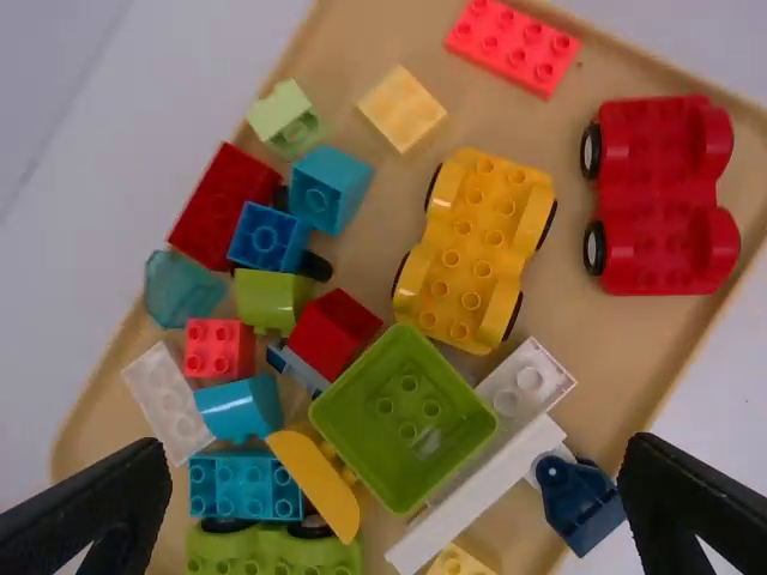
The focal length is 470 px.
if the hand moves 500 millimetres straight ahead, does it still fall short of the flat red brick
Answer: nope
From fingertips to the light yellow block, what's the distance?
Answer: 195 millimetres
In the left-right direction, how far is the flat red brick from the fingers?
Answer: right: 62 millimetres
